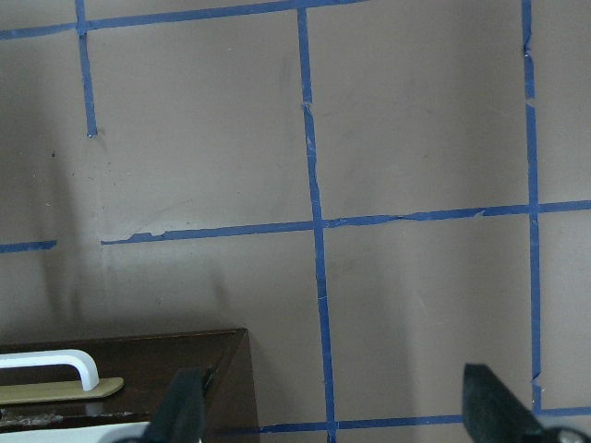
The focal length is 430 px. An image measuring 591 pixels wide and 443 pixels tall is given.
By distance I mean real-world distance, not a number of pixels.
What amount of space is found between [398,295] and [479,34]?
0.30 metres

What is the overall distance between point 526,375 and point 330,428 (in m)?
0.23

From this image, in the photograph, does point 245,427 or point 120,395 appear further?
point 245,427

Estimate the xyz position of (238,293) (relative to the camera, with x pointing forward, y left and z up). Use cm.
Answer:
(49.4, 6.8, -8.3)

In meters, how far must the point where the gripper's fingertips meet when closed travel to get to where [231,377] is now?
0.26

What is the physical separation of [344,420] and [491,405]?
1.382ft

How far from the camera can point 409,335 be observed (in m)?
0.49

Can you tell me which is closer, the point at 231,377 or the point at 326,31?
the point at 231,377

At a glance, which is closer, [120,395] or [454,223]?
[120,395]

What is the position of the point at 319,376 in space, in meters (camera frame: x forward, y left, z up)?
(0.500, -0.026, -0.180)

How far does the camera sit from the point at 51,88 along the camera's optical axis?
0.48 m

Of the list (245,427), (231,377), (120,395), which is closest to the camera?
(120,395)

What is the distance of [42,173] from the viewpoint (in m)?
0.49

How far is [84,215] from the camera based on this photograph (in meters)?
0.49

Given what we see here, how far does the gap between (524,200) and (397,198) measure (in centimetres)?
13.8

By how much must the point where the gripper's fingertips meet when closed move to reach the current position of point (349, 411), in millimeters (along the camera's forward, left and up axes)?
(343, -49, -165)

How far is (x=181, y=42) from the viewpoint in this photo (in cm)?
46.9

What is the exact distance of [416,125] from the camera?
0.47 meters

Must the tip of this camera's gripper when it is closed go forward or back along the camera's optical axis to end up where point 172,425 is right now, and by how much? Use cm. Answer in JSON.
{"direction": "back", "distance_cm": 4.8}

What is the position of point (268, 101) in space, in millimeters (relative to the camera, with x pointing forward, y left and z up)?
(472, 32, 131)

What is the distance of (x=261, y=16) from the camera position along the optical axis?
463 mm

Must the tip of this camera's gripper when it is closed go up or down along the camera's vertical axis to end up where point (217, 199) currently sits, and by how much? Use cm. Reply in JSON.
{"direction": "up", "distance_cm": 8.2}

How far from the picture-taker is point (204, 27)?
1.531 ft

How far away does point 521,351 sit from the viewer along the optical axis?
0.49 m

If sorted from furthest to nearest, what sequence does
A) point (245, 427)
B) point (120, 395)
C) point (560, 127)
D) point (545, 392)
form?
1. point (545, 392)
2. point (560, 127)
3. point (245, 427)
4. point (120, 395)

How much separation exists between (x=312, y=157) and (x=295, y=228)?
3.21 inches

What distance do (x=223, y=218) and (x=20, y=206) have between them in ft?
0.78
